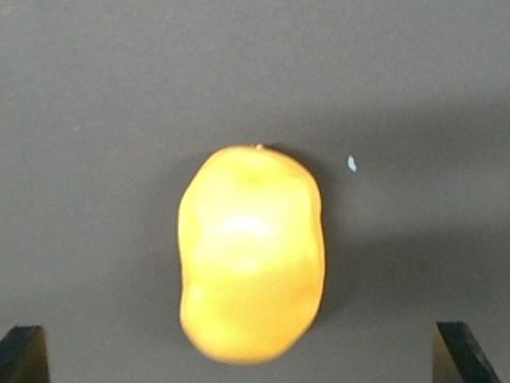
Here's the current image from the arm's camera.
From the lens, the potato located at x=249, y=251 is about 26.2 cm away.
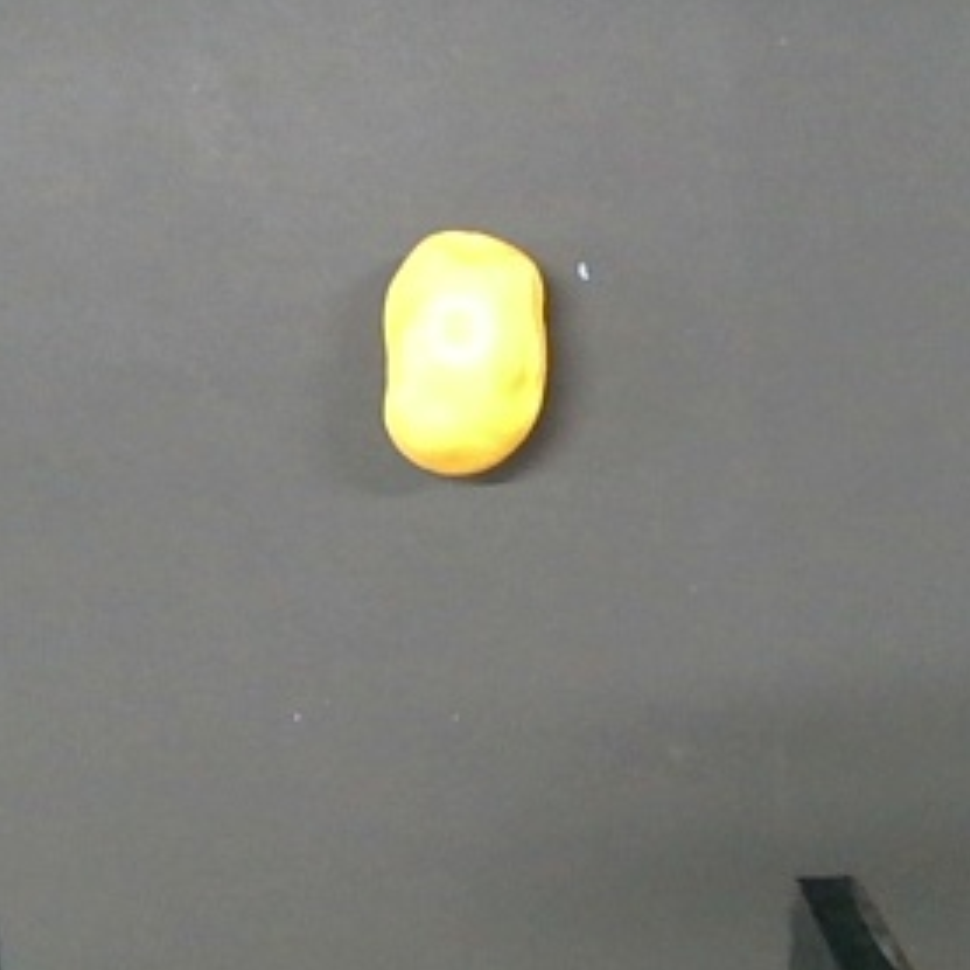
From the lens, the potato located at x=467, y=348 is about 50.1 cm away.
